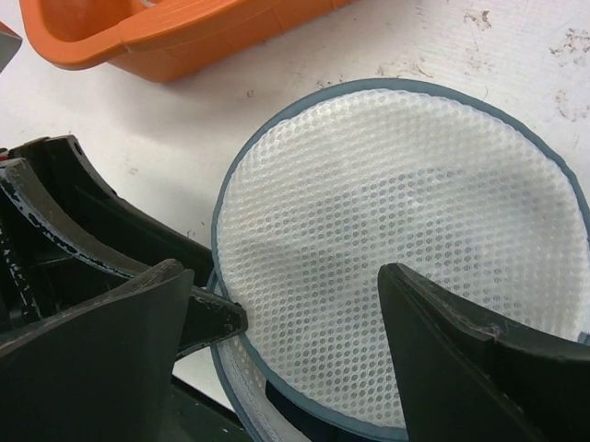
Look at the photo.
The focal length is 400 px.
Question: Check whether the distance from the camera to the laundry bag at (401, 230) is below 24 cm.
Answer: yes

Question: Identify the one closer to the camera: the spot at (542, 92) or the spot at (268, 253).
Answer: the spot at (268, 253)

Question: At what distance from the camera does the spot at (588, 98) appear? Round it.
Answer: ~28 cm

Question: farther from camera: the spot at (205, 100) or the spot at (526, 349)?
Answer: the spot at (205, 100)

